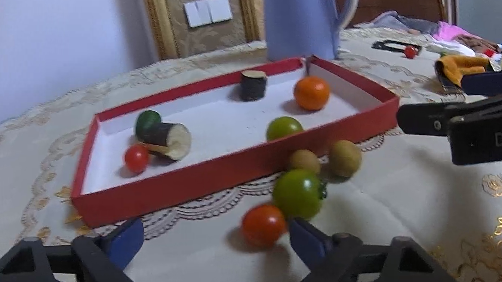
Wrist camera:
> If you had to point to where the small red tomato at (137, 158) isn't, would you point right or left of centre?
Right
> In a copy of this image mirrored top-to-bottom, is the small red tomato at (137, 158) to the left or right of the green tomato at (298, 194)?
Left
